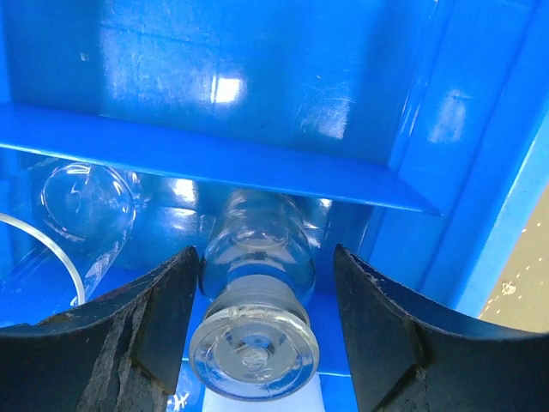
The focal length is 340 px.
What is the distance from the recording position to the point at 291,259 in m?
0.125

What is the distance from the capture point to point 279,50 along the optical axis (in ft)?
0.486

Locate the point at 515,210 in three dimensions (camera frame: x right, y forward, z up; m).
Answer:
(0.067, 0.092, -0.001)

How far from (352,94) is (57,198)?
155 millimetres

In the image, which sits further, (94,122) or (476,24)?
(94,122)

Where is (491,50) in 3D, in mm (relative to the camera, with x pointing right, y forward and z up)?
(68, 105, 50)

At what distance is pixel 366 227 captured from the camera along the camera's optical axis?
0.184 m

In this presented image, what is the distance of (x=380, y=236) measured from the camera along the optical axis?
0.542 ft

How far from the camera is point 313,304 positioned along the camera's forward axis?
0.189 m

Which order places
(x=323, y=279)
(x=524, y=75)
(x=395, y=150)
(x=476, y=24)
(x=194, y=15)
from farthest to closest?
1. (x=323, y=279)
2. (x=395, y=150)
3. (x=194, y=15)
4. (x=476, y=24)
5. (x=524, y=75)

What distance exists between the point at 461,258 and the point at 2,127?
160 millimetres

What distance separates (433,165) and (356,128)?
0.047 metres

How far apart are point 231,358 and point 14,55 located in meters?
0.156

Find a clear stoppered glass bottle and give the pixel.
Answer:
(257,257)

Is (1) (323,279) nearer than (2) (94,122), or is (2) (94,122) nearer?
(2) (94,122)

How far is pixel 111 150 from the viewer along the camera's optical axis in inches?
4.59

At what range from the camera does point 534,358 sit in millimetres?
42

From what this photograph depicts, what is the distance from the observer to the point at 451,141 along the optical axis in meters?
0.118
